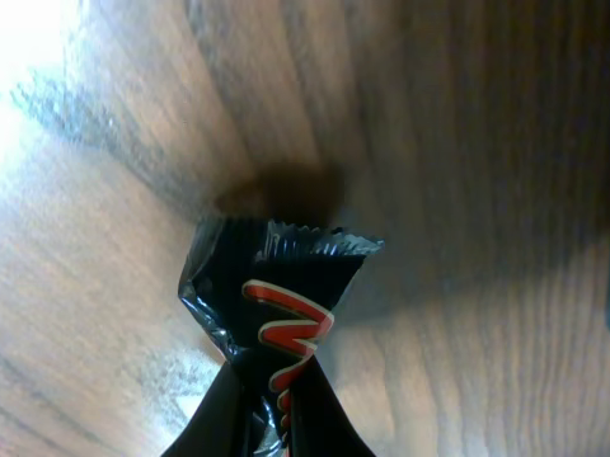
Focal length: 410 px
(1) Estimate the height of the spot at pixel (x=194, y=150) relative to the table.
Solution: around 0.0 inches
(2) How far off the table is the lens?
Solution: around 2.6 inches
